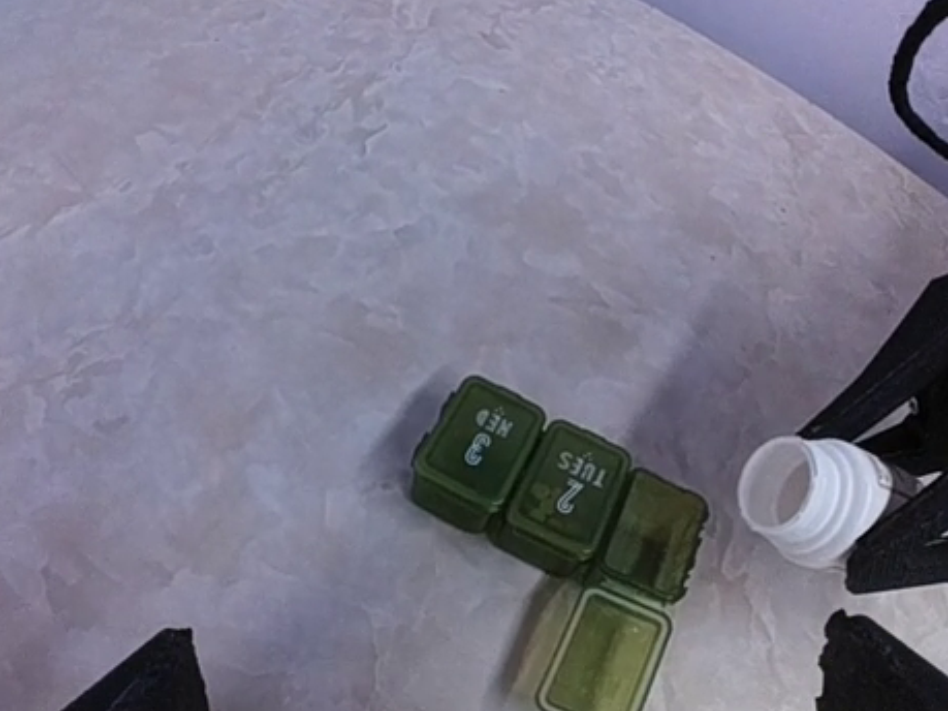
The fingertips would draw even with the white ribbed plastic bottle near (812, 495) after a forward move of 2.2 in.
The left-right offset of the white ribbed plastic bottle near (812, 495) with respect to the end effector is 2.7 in right.
